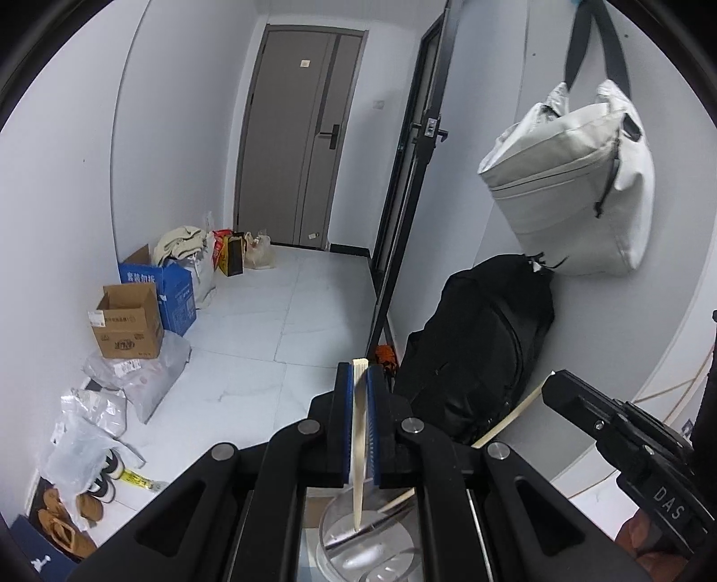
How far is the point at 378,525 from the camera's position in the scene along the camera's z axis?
199mm

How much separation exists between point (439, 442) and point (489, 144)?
0.798m

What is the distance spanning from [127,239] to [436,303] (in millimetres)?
1314

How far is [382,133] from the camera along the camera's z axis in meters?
1.892

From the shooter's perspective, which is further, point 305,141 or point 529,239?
point 305,141

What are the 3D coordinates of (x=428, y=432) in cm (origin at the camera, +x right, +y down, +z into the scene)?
(2.0, 3.6, 7.0)

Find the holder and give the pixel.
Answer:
(372,545)

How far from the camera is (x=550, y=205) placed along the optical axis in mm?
219

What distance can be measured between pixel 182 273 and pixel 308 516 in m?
1.142

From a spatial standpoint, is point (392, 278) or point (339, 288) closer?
point (392, 278)

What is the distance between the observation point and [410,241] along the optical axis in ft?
4.157

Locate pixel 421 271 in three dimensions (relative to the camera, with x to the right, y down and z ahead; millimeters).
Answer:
(257, -140, 1089)

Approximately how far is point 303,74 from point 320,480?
8.075 feet

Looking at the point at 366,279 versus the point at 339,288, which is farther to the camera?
the point at 366,279

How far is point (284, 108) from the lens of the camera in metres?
1.739

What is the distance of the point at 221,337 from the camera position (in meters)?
1.182

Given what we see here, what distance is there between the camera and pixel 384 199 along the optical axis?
6.870 feet

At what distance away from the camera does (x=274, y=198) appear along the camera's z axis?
2.142 metres
